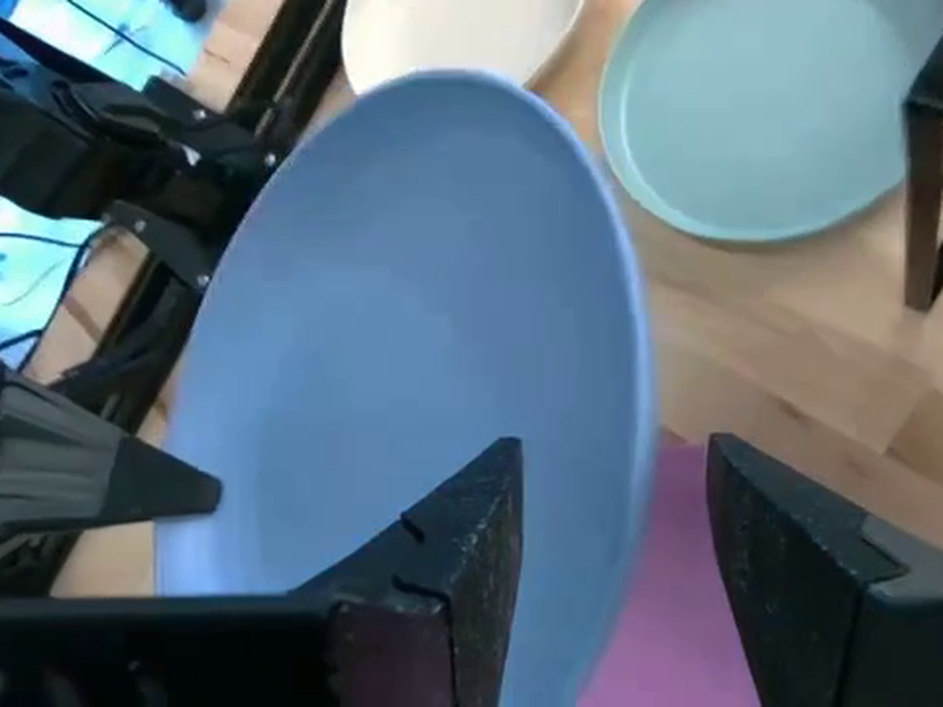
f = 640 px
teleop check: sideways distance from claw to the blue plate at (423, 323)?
Left 2.0 inches
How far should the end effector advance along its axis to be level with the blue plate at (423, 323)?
3.2 inches
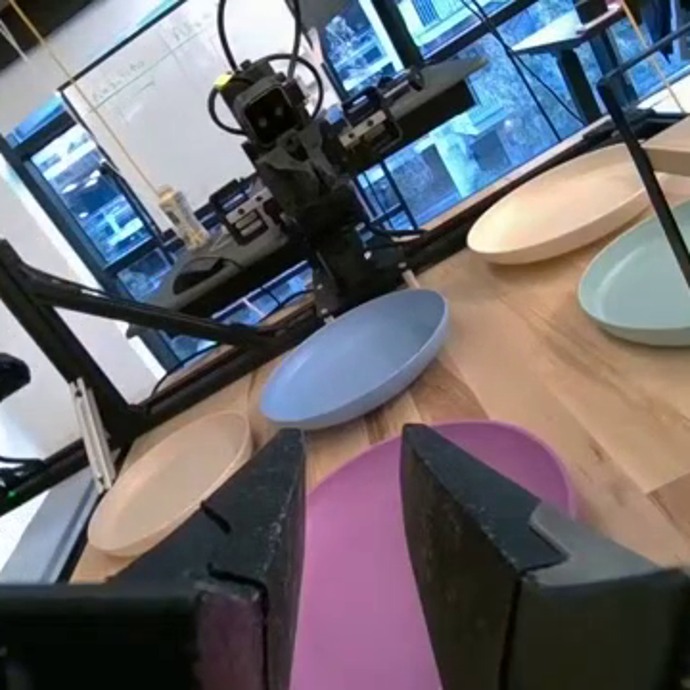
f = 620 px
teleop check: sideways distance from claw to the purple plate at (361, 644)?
Right 0.9 inches
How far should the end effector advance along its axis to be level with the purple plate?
5.9 inches
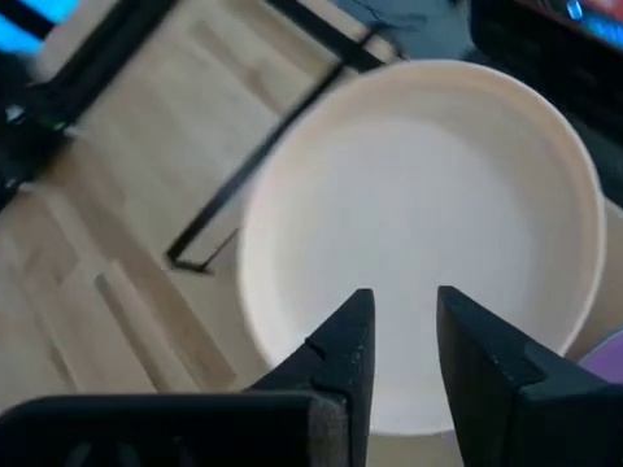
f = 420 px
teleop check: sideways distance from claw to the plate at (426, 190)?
Right 0.9 inches
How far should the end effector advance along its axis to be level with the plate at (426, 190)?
5.5 inches
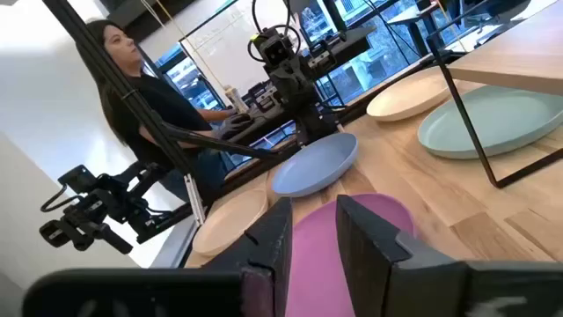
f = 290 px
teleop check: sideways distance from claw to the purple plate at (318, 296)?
Right 0.9 inches
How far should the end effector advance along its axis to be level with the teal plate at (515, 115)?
11.5 inches
